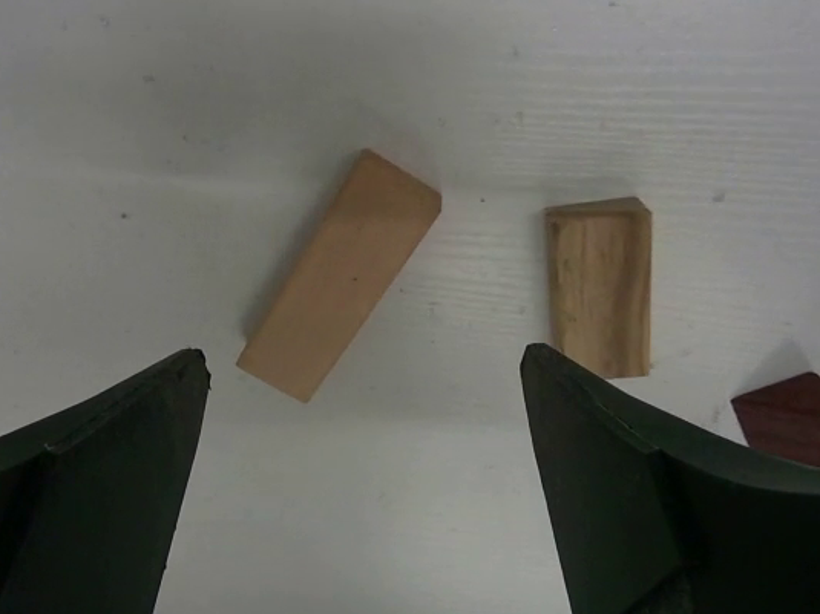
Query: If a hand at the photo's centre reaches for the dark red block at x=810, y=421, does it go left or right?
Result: right
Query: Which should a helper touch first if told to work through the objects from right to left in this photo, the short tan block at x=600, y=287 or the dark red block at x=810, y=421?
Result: the dark red block
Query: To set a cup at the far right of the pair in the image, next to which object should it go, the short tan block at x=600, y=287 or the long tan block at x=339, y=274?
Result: the short tan block
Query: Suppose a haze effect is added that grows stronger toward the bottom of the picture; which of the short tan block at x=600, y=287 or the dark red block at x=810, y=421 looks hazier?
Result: the dark red block
